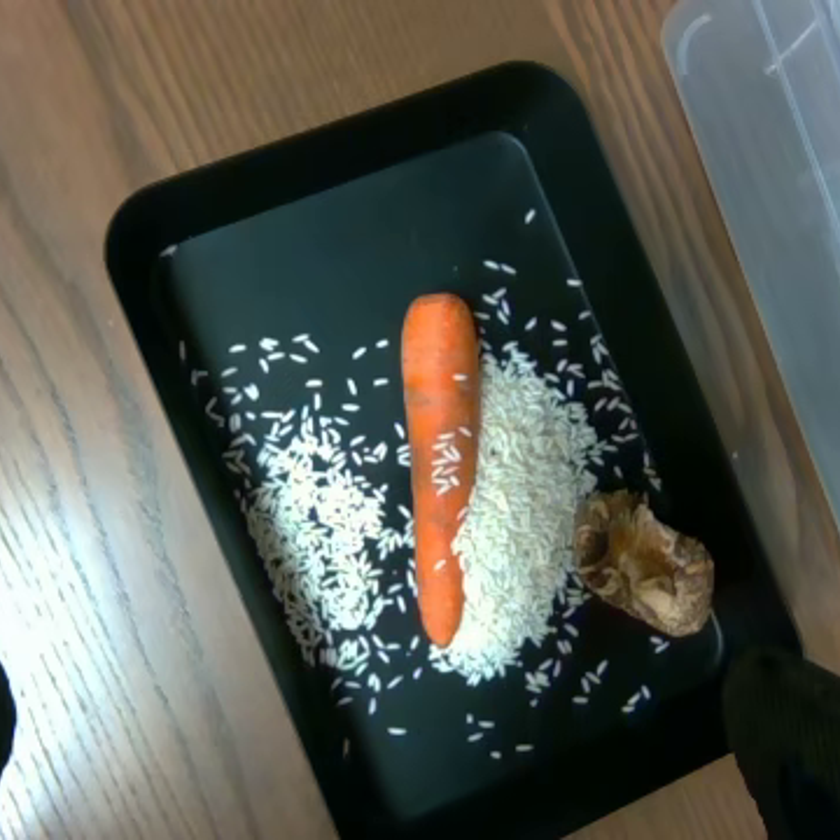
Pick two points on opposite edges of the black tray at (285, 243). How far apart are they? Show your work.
Real span ≈ 19.7 cm
Edge pixels: (228, 561), (691, 374)
Span in pixels = √((691 − 228)² + (561 − 374)²) = 499 px
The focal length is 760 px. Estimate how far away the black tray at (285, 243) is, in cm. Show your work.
Depth = focal length × real span / span in pixels = 760 × 19.7 / 499 = 30.0 cm
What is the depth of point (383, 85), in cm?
31.9
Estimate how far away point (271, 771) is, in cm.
30.0
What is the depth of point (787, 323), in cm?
31.9
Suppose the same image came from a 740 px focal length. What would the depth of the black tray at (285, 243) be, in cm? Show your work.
Depth = focal length × real span / span in pixels = 740 × 19.7 / 499 = 29.2 cm
